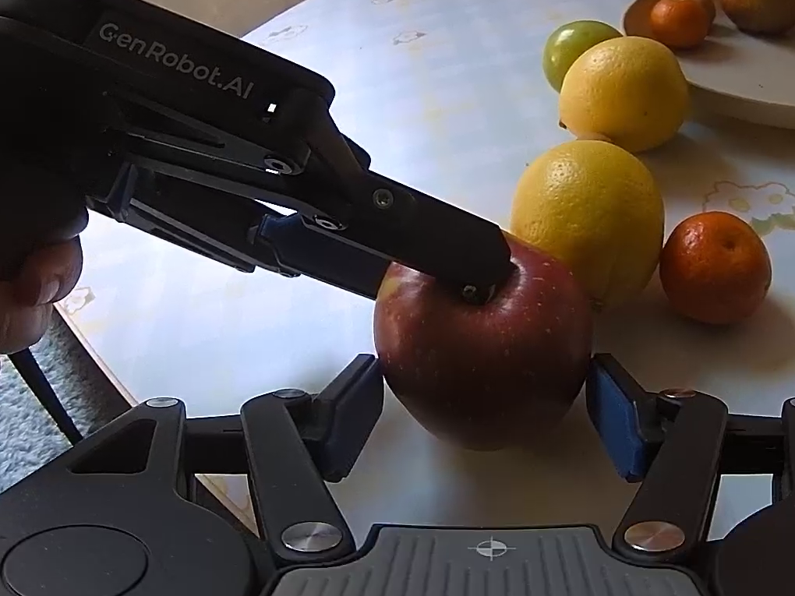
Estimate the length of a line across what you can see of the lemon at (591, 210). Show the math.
Physical size ≈ 5.5 cm
Edges: (533, 161), (656, 265)
Size in pixels = √((656 - 533)² + (265 - 161)²) = 161 px
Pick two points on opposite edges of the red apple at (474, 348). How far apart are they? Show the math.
Physical size ≈ 4.9 cm
Edges: (382, 370), (592, 322)
Size in pixels = √((592 - 382)² + (370 - 322)²) = 215 px
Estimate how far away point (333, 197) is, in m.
0.126
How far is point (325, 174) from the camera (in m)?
0.121
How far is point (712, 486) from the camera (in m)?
0.067
